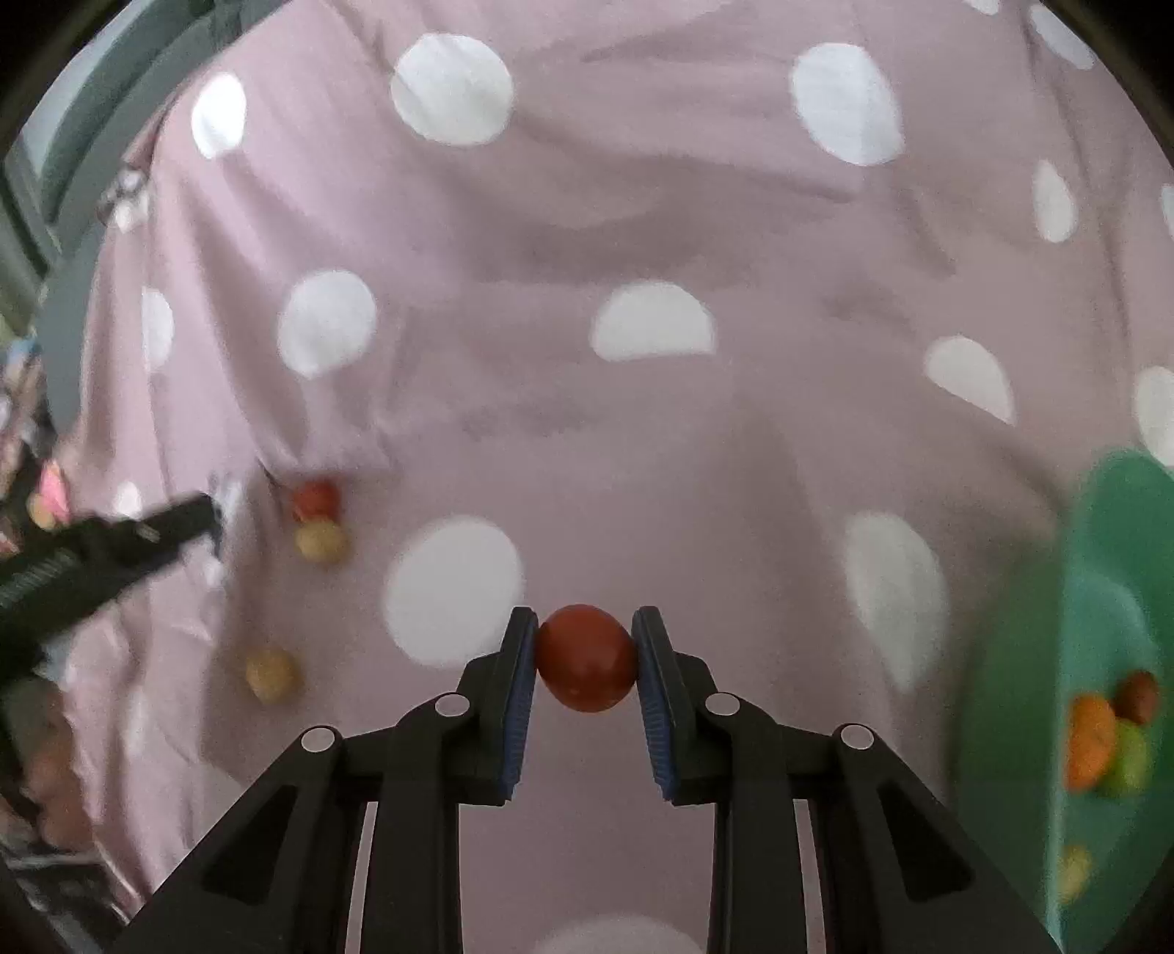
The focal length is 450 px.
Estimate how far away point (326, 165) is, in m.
0.174
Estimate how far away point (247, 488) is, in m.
0.208
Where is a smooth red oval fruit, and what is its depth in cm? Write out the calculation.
Position in the image: (585, 654)
Opposite edges: (547, 619), (624, 697)
Apparent size = sqrt((624 - 547)^2 + (697 - 619)^2) = 110 px
Actual size ≈ 2.8 cm
Depth = focal length * actual size / apparent size = 450 * 2.8 / 110 = 11.5 cm
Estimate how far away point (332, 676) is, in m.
0.178
